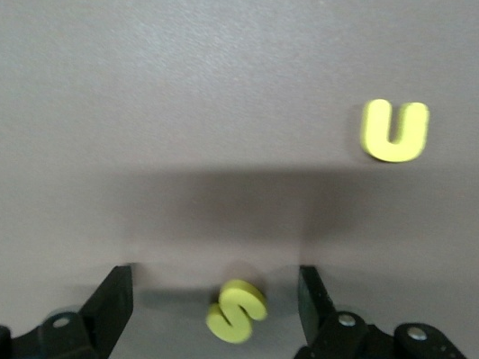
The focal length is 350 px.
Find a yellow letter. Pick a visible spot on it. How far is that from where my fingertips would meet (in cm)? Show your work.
Where the fingertips would meet: at (214, 278), depth ≈ 16.4 cm
Yellow letter: at (240, 304), depth ≈ 14.5 cm
Ahead = object depth - fingertip depth = 14.5 - 16.4 = -1.9 cm
Right of the fingertips ≈ 1.2 cm
Down from the fingertips ≈ 0.4 cm
Distance = √(ahead² + right² + down²) = √((-1.9)² + 1.2² + 0.4²) = 2.3 cm
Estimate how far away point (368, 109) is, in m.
0.136
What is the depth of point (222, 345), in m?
0.155
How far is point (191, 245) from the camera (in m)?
0.151
